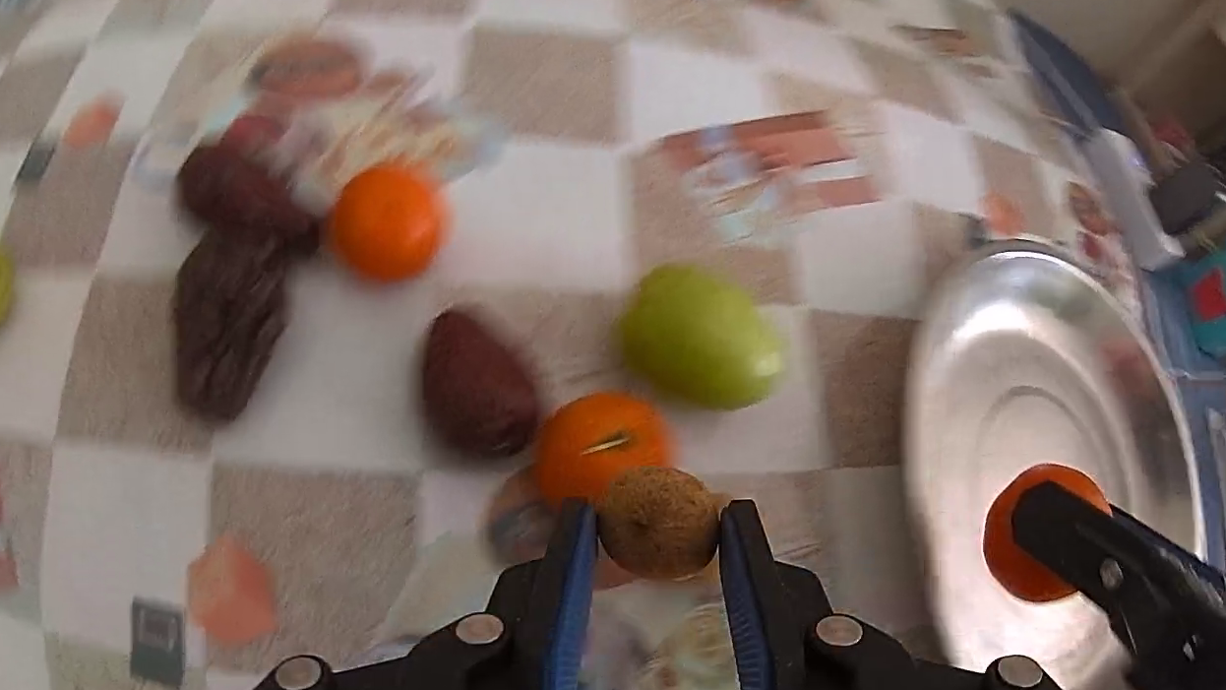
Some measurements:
With the camera held level facing south, which way from centre lies the dark wrinkled date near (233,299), east or west?
Answer:
East
Which way would a fan aimed from the dark wrinkled date at the green fruit near (692,331) push the air, right or left as seen by the camera?
Answer:
Right
Putting the green fruit near (692,331) and the orange near (392,215) in a lunchbox without changing their sideways order in the image, on which side does the orange near (392,215) end up: right or left?
Answer:
Left
